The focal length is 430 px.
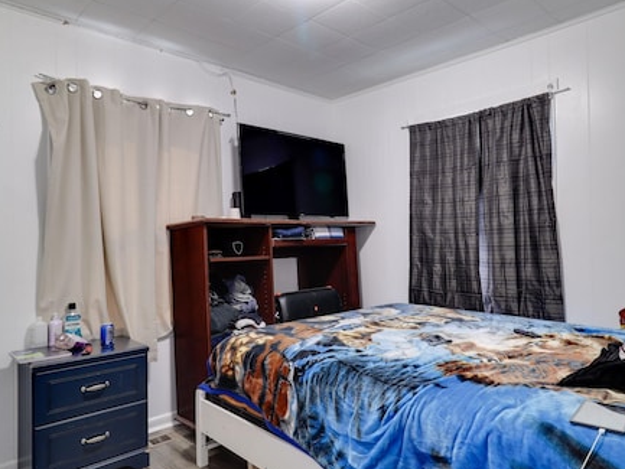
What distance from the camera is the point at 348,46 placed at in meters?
3.03

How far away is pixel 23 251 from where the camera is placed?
2510 mm

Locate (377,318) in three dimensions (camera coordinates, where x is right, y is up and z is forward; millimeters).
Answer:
(416, -531, 2659)

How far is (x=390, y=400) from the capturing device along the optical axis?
1.44m

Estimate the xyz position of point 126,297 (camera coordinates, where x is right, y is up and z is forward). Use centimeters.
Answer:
(-117, -41, 278)

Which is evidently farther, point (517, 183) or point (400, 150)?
point (400, 150)

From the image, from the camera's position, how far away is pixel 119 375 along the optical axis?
7.78 ft

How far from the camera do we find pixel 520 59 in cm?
288

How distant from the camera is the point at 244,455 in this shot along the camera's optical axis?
2059 mm

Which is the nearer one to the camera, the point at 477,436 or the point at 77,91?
the point at 477,436

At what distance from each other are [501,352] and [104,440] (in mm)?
2062

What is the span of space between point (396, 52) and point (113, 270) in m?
2.45

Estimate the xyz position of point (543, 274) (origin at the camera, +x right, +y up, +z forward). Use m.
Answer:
(1.52, -0.27, 2.70)

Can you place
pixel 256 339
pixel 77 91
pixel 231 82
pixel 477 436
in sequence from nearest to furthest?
pixel 477 436, pixel 256 339, pixel 77 91, pixel 231 82

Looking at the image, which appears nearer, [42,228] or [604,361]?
[604,361]

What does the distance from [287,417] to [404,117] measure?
267cm

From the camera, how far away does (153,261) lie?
2.89 metres

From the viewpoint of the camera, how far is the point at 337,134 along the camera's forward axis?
4.18m

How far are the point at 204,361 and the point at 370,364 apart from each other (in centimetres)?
135

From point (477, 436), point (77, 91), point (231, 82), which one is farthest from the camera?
point (231, 82)

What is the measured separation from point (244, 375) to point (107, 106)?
1.89 metres

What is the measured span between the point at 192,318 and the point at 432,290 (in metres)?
1.80

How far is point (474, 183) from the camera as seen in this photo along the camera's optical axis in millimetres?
3063
